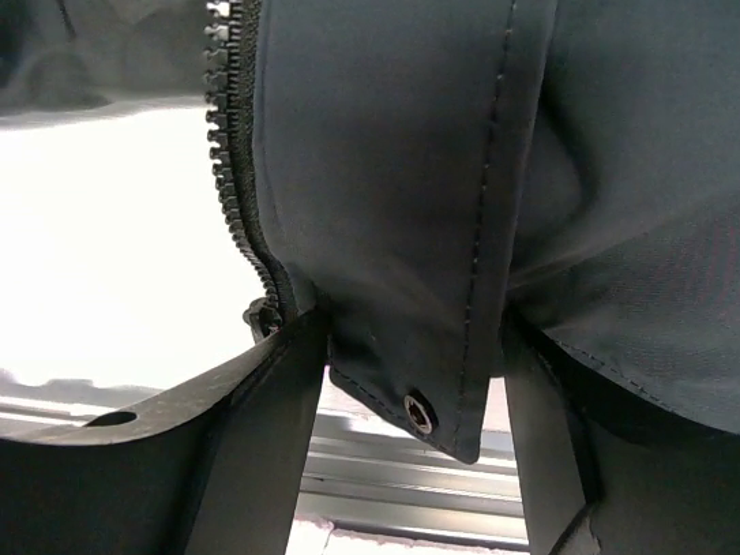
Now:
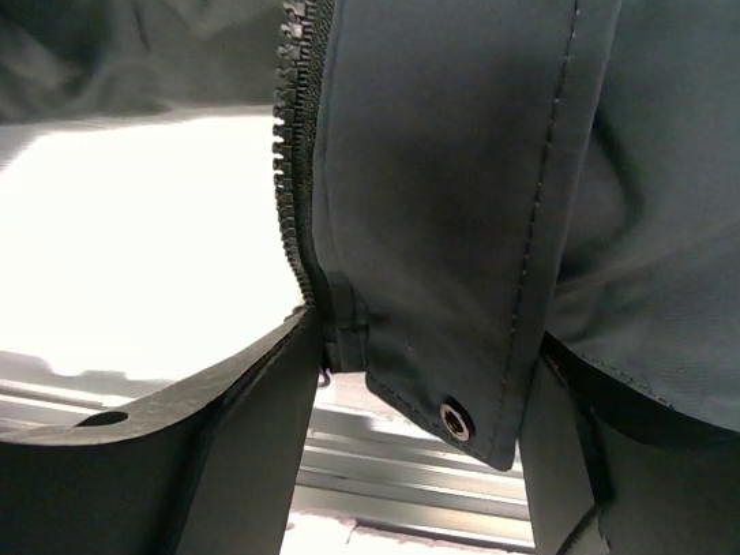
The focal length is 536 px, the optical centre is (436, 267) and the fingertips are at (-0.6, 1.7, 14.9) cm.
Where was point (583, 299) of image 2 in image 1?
[547, 285]
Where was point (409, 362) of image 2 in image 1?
[374, 352]
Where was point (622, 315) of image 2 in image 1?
[588, 300]
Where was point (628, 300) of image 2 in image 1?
[594, 285]
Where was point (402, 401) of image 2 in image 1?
[366, 393]
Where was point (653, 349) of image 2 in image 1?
[621, 333]
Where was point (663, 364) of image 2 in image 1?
[632, 347]
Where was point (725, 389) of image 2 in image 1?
[697, 370]
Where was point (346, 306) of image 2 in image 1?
[308, 296]
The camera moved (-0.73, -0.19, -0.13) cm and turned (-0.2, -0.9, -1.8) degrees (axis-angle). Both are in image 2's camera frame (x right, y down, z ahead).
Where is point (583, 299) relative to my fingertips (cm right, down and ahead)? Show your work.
Same point in image 1: (547, 285)
Lens distortion: small
Corrected for the turn = (547, 285) rotated by (0.2, 0.9, 1.8) degrees = (555, 287)
Parallax in x = 555 − 583 = -28 px
Pixels from centre = 555 − 436 = 119 px
Depth = (focal length × move right − pixels from centre × move ahead) / parallax = (536 × (-0.73) − 119 × (-0.13)) / (-28) = (-391.28 − (-15.47)) / (-28) = -375.81 / (-28) = 13.4 cm
Right of the camera = (x − centre x) × depth / focal length = (583 − 436) × 13.4 / 536 = 3.7 cm
Down from the camera = (y − centre y) × depth / focal length = (299 − 267) × 13.4 / 536 = 0.8 cm
From the fingertips = (right, down, depth) − fingertips = (3.7, 0.8, 13.4) − (-0.6, 1.7, 14.9) = (4.3, -0.9, -1.5) cm
Would closing now pinch that exact spot? maybe
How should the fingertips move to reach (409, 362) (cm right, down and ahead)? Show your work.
Same point in image 1: (374, 352)
Lens distortion: small
Corrected for the turn = (374, 352) rotated by (0.2, 0.9, 1.8) degrees = (380, 348)
Parallax in x = 380 − 409 = -29 px
Pixels from centre = 380 − 436 = -56 px
Depth = (focal length × move right − pixels from centre × move ahead) / parallax = (536 × (-0.73) − (-56) × (-0.13)) / (-29) = (-391.28 − 7.28) / (-29) = -398.56 / (-29) = 13.7 cm
Right of the camera = (x − centre x) × depth / focal length = (409 − 436) × 13.7 / 536 = -0.7 cm
Down from the camera = (y − centre y) × depth / focal length = (362 − 267) × 13.7 / 536 = 2.4 cm
From the fingertips = (right, down, depth) − fingertips = (-0.7, 2.4, 13.7) − (-0.6, 1.7, 14.9) = (-0.1, 0.7, -1.2) cm
Would closing now pinch that exact spot? yes
